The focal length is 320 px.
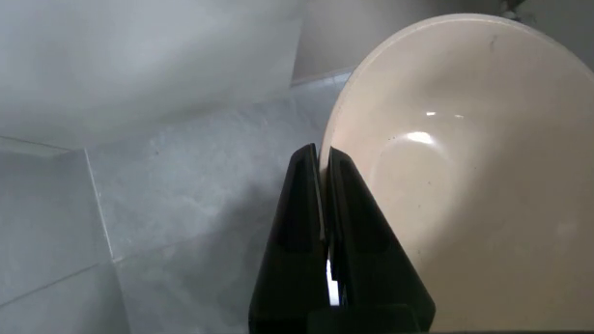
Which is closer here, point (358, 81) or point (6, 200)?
point (358, 81)

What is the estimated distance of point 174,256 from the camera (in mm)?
656

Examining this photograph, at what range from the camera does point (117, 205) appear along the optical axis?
2.125ft

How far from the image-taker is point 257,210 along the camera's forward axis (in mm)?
679

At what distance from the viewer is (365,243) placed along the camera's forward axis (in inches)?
3.00

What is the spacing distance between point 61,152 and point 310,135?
46.3 cm

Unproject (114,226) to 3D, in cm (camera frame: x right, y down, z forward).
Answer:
(-37.7, 12.2, 64.5)

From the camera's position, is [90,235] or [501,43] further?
[90,235]

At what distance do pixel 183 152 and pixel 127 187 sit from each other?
0.136 m

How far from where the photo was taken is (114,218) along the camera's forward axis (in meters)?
0.646

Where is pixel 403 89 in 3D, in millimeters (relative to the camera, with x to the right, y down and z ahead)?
(50, -37, 149)

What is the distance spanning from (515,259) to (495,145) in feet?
0.189

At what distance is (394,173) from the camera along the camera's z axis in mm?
168

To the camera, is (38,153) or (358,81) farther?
(38,153)

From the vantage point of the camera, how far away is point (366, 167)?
0.530ft

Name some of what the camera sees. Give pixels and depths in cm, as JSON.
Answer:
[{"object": "cream bowl", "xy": [472, 169], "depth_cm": 16.8}]

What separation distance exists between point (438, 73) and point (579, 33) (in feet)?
1.474

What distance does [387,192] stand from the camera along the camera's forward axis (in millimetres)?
166
